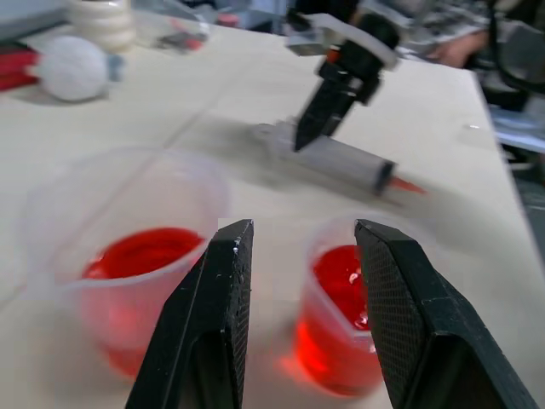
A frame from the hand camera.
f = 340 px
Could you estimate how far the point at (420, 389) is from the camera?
0.064 m or so.

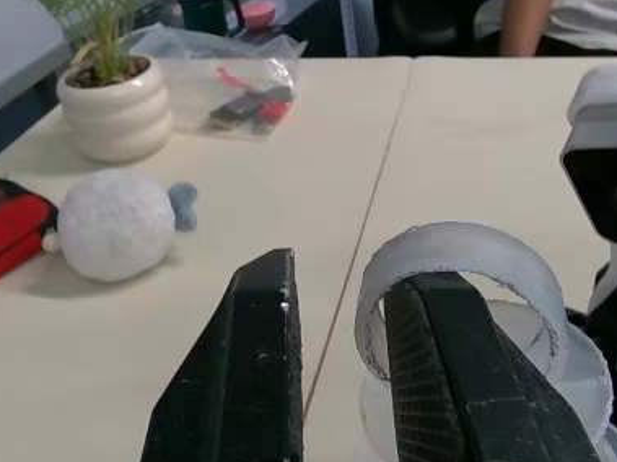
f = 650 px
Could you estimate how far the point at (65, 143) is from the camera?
0.616 m or so.

